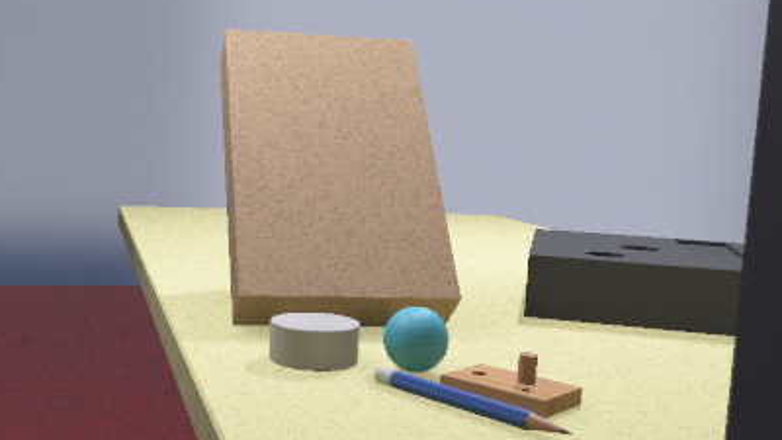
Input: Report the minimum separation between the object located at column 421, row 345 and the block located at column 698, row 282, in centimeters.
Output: around 20 centimetres
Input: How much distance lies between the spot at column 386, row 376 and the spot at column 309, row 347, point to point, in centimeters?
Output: around 5 centimetres
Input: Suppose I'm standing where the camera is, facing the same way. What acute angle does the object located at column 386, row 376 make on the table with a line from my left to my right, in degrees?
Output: around 43 degrees
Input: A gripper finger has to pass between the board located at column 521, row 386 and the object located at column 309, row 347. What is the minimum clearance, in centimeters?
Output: around 6 centimetres
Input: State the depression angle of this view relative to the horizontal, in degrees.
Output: around 6 degrees
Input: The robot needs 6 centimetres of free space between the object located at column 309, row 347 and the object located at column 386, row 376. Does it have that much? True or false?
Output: false
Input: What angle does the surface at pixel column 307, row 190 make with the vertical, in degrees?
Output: around 40 degrees
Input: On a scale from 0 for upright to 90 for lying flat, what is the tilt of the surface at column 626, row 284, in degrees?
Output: around 0 degrees
